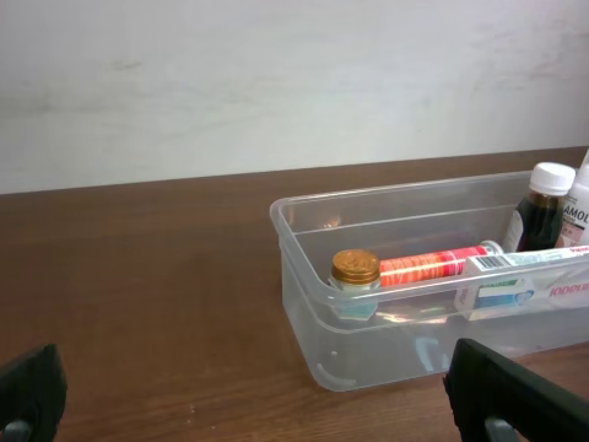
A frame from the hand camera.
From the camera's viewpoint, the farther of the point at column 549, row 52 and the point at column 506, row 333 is the point at column 549, row 52.
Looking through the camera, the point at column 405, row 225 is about 38 centimeters away.
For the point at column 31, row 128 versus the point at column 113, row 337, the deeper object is the point at column 31, row 128.
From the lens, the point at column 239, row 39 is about 53 centimeters away.
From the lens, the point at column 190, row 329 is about 33 centimeters away.
